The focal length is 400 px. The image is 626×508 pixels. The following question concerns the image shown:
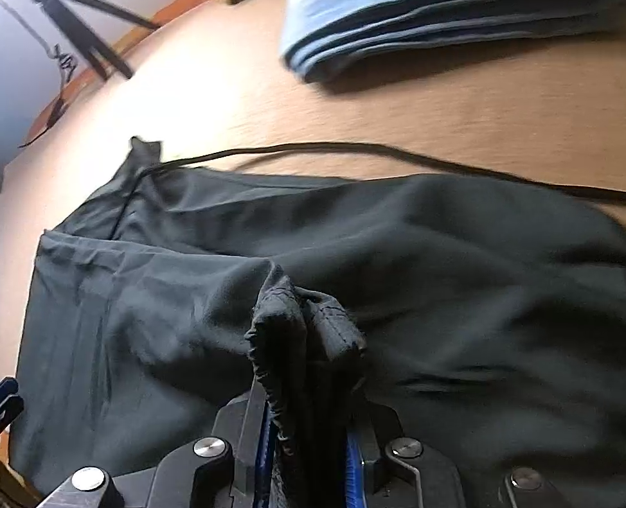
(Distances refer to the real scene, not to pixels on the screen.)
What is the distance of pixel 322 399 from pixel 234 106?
0.845 feet

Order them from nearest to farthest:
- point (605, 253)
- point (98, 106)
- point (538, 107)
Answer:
point (605, 253) < point (538, 107) < point (98, 106)

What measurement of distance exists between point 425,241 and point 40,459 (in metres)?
0.315

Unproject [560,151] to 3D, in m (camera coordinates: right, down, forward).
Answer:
(0.122, -0.051, 0.164)

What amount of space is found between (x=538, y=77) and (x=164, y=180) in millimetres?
249

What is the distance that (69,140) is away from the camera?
0.465m

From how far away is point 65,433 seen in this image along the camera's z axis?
22.2cm

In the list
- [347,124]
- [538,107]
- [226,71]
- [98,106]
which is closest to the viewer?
[538,107]

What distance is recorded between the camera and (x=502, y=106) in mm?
186

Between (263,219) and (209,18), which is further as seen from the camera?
(209,18)

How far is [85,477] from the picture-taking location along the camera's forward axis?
0.061m

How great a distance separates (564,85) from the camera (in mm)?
172

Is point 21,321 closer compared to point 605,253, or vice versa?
point 605,253

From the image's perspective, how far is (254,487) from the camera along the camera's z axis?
0.218ft

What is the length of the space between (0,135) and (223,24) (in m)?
0.772

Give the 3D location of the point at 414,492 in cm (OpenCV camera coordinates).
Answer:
(2.0, 4.5, 6.4)

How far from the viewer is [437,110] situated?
0.667ft

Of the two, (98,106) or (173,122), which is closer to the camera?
(173,122)

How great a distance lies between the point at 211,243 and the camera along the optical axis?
21.5cm

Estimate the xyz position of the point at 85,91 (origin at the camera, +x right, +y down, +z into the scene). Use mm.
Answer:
(-349, -255, 505)

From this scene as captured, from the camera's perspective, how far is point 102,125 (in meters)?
0.415

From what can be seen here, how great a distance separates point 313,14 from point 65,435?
0.341 metres

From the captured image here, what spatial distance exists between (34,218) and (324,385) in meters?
0.538
